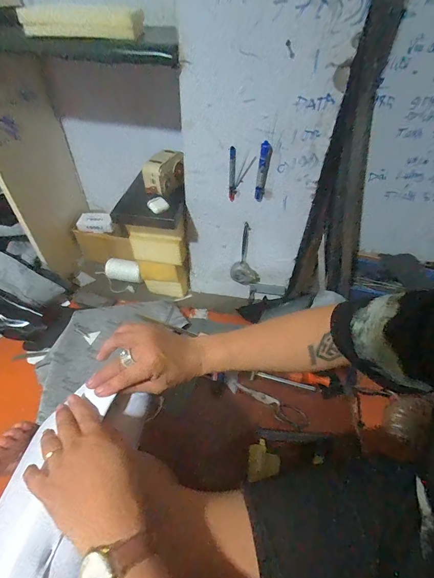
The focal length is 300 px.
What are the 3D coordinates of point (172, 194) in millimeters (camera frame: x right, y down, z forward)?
(-115, -244, 767)

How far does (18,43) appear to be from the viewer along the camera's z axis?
665 mm

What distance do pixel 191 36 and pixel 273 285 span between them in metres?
0.637

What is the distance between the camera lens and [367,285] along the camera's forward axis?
3.392ft

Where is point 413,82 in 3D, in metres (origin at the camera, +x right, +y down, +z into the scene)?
(0.504, -0.529, 0.764)

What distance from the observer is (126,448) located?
1.150ft

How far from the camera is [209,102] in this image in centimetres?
61.8

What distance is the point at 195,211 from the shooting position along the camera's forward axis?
79.1cm

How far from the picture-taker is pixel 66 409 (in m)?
0.382

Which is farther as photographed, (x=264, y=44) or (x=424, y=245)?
(x=424, y=245)

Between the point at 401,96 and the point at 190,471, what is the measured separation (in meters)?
1.087

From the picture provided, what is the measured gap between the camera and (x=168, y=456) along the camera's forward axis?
0.703 m

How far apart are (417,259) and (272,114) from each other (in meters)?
0.752

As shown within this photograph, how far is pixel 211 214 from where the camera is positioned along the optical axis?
0.786 metres

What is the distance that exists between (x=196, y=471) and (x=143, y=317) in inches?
16.63

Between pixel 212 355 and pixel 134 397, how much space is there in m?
0.122

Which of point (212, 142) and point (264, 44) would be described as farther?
point (212, 142)

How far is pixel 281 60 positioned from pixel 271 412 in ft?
2.467

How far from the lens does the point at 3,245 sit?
929mm

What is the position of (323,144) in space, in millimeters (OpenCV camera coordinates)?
(230, -312, 643)

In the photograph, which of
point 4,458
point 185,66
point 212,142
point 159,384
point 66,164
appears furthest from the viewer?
point 66,164

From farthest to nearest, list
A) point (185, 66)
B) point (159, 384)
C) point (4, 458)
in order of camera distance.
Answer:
1. point (185, 66)
2. point (4, 458)
3. point (159, 384)

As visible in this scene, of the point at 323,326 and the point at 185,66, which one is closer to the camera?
the point at 323,326
